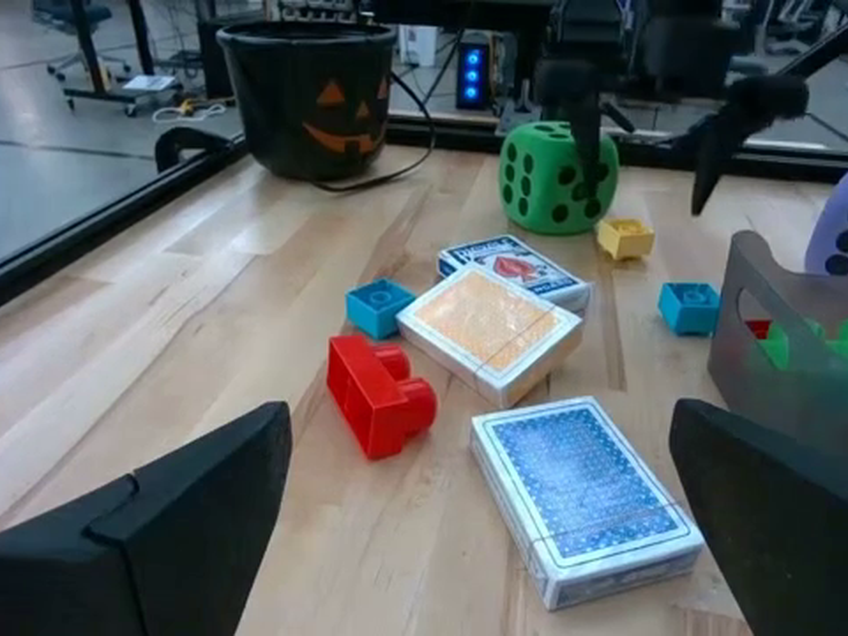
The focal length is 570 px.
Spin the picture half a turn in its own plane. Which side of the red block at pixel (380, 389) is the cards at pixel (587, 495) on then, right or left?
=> left
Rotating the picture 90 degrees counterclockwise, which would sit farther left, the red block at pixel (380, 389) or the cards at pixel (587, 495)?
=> the red block
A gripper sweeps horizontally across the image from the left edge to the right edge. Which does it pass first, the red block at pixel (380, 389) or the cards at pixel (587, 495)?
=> the red block
